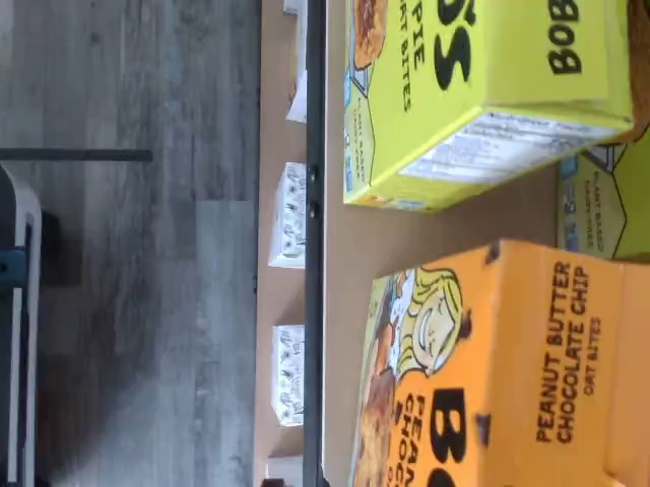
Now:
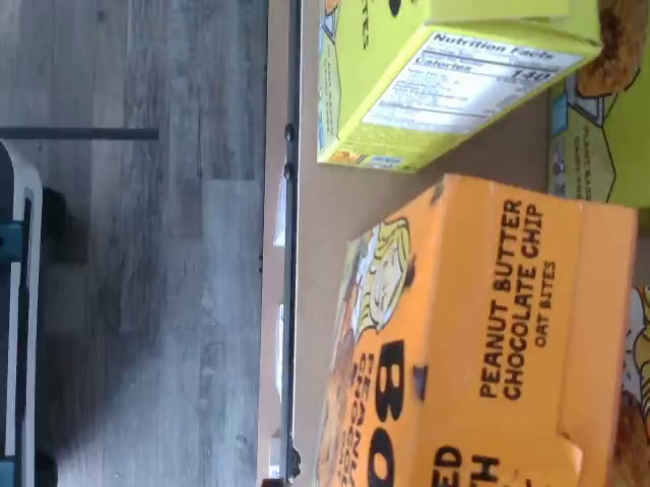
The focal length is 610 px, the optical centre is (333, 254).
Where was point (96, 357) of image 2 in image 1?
[90, 379]
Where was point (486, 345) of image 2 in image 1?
[541, 394]
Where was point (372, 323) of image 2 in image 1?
[418, 365]
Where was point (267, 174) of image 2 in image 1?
[261, 195]
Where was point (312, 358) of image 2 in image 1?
[340, 392]
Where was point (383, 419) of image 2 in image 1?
[442, 460]
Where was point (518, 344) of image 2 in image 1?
[569, 393]
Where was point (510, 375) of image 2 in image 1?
[562, 421]
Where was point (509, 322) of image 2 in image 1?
[561, 373]
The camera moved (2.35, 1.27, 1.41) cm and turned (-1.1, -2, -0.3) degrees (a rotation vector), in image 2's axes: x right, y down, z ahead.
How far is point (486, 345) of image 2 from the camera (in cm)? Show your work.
In image 1: (541, 394)
Lens distortion: small
With the camera's turn undone = (541, 394) rotated by (1.1, 2, 0.3) degrees = (563, 385)
Shift in x = 563 - 486 = 77 px
Pixels from centre = 563 - 333 = 230 px
Depth = (focal length * move right - pixels from centre * move ahead) / shift = (610 * 2.35 - 230 * 1.41) / 77 = (1433.5 - 324.3) / 77 = 1109.2 / 77 = 14.4 cm
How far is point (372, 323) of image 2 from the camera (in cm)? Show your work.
In image 1: (418, 365)
Lens distortion: small
With the camera's turn undone = (418, 365) rotated by (1.1, 2, 0.3) degrees = (439, 354)
Shift in x = 439 - 372 = 67 px
Pixels from centre = 439 - 333 = 106 px
Depth = (focal length * move right - pixels from centre * move ahead) / shift = (610 * 2.35 - 106 * 1.41) / 67 = (1433.5 - 149.46) / 67 = 1284.04 / 67 = 19.2 cm
